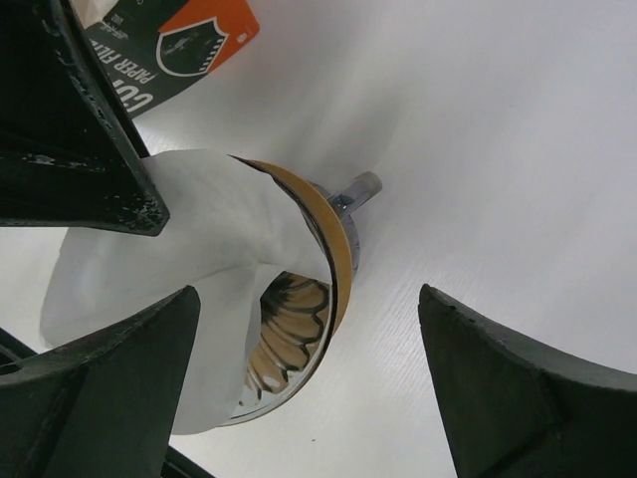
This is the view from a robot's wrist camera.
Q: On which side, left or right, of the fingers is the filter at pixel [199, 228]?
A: left
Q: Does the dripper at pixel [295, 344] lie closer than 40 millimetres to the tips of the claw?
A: yes
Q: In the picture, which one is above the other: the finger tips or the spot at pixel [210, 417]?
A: the finger tips
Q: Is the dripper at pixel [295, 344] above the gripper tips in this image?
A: no
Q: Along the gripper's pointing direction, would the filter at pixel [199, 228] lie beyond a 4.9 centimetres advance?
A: no
